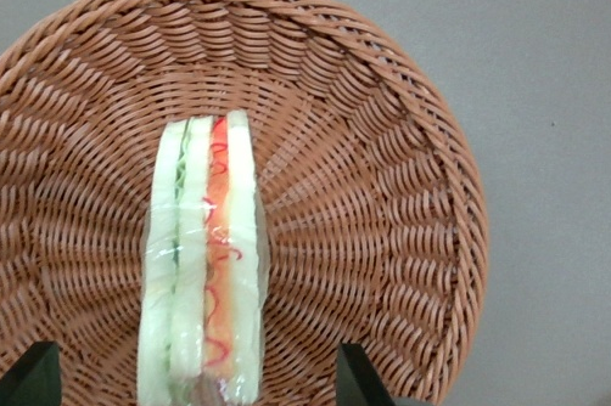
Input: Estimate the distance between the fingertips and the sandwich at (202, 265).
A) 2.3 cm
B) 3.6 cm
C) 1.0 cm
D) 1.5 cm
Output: B
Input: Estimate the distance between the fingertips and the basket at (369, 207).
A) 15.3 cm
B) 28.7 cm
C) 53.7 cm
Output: A
